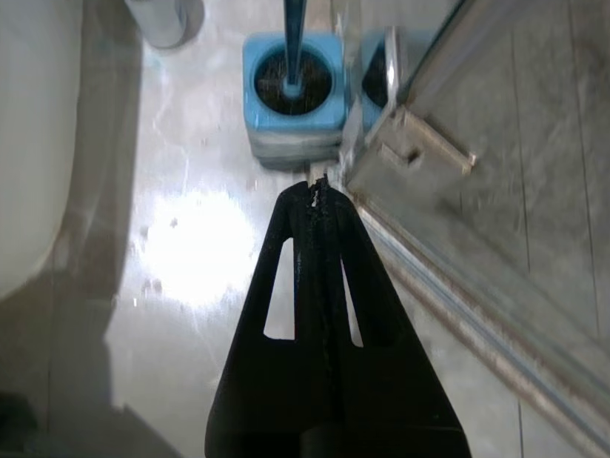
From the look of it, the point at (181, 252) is 0.609 meters from the camera.
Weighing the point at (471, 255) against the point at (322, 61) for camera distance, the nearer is the point at (322, 61).
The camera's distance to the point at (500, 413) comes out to 0.612 meters.
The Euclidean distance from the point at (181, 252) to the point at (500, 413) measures 0.451 meters.
